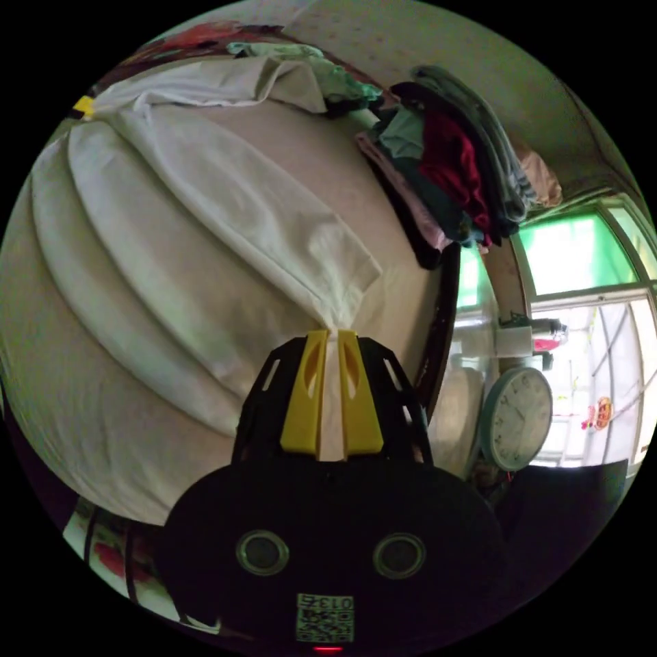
1. how far away is the point at (379,163) from the camera in this shot
Measure in inches. Tell me briefly.
The camera is 10.1 in from the point at (379,163).
2. distance from the point at (393,244) to the point at (400,316) in inches? Tell me briefly.
I get 4.5 in.
3. Work out how far the point at (201,428) is from the camera's viewpoint. Measure in inches. Tell me briefly.
I'd say 4.9 in.
